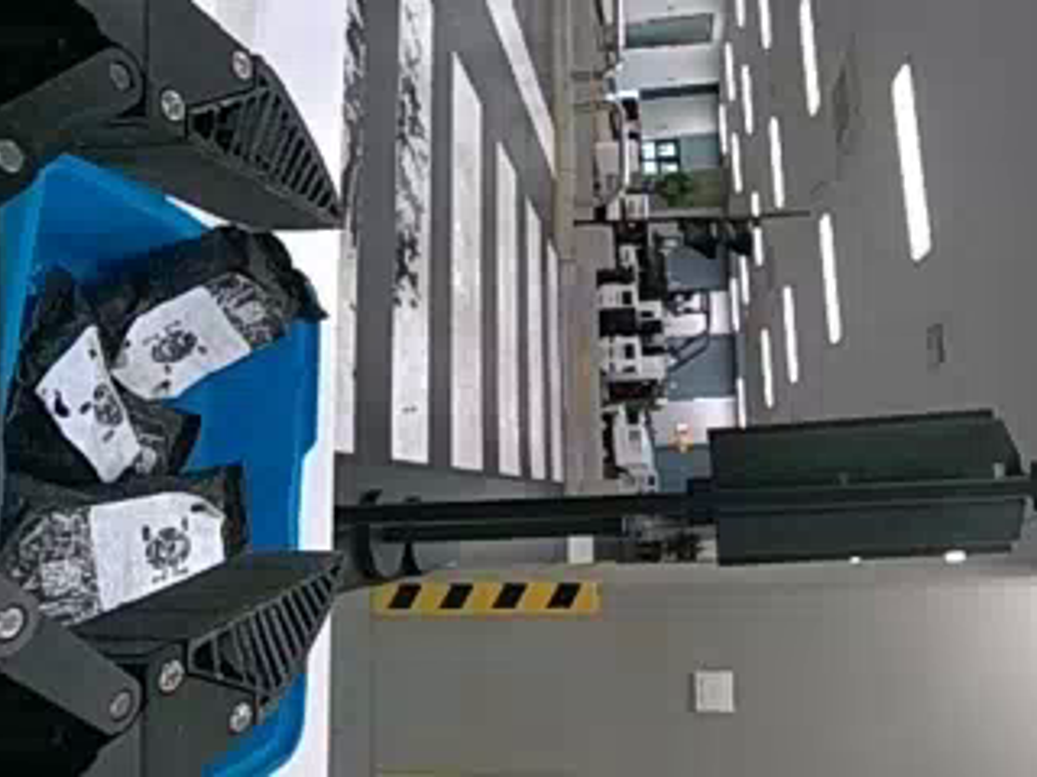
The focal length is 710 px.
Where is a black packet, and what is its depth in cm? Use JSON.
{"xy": [202, 302], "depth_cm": 38.8}
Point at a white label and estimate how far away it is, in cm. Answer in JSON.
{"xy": [79, 393], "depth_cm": 33.3}
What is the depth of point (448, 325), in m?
3.481
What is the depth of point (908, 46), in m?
4.483
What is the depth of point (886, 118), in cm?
497.5
